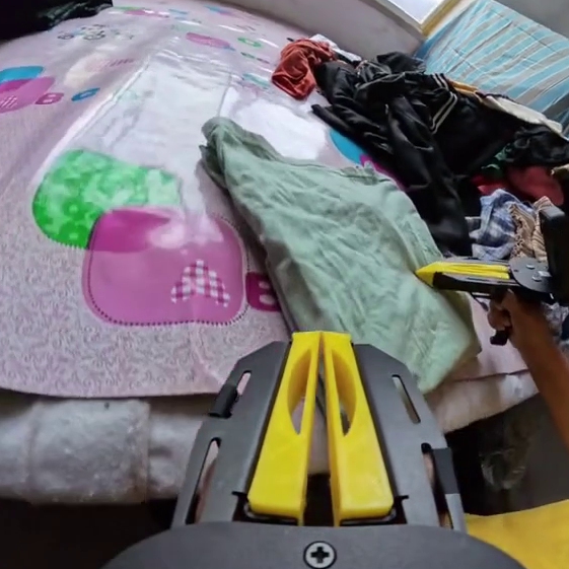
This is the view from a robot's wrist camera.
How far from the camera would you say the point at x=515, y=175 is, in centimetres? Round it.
78 centimetres

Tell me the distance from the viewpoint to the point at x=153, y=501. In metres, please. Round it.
0.17 metres

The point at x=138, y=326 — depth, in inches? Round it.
9 inches

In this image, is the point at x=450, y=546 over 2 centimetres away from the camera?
yes

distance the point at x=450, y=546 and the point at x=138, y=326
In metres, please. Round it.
0.25 metres

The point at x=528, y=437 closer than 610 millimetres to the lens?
no

